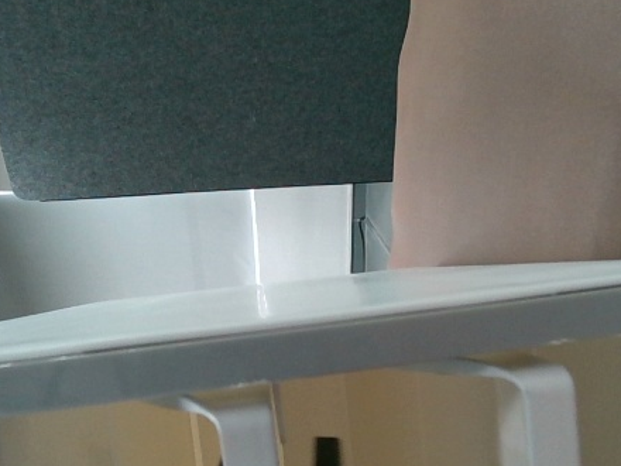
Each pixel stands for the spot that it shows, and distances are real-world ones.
Going straight from pixel <181, 396> to pixel <24, 431> covers 7 cm.
The distance from pixel <258, 380> to pixel <487, 405> is 6 cm.
From the viewpoint of this photo, pixel <92, 459> is 19 cm away.
Pixel <258, 380> appears at a camera distance of 11 cm.
In camera coordinates, pixel <573, 132> has a depth of 26 cm.
The depth at pixel <181, 396> is 11 cm.
